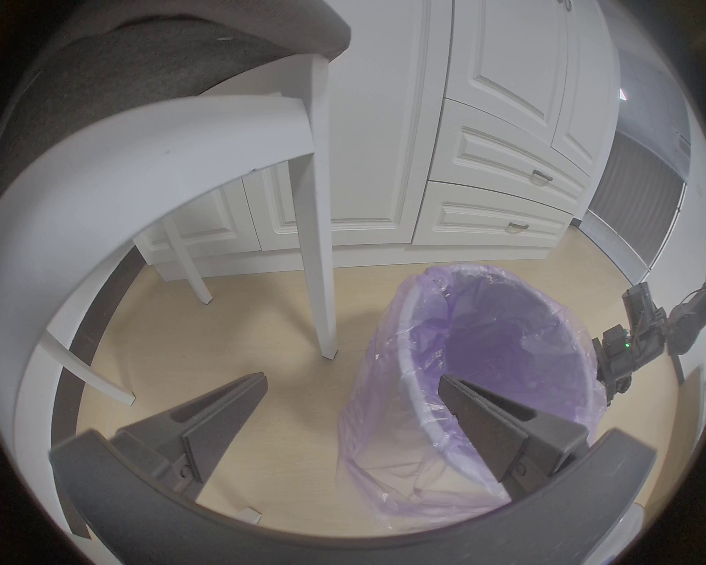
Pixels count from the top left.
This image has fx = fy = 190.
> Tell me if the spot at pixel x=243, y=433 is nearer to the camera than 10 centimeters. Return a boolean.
False
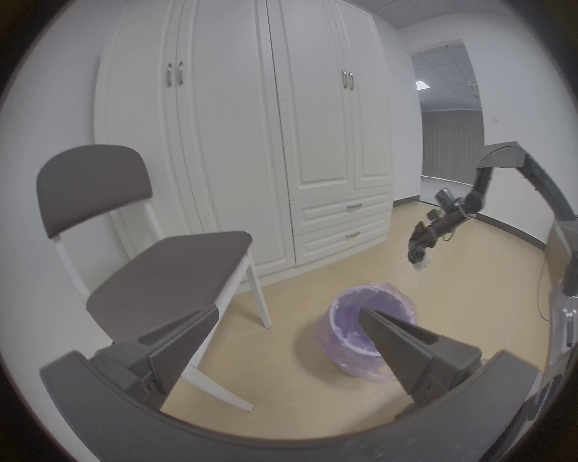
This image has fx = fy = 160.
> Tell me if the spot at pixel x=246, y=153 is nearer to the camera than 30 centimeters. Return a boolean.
False
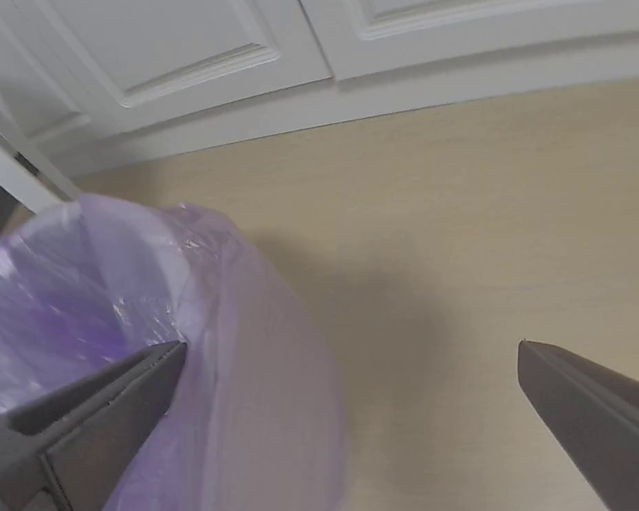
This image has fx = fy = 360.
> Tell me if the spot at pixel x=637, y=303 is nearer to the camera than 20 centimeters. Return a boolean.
False
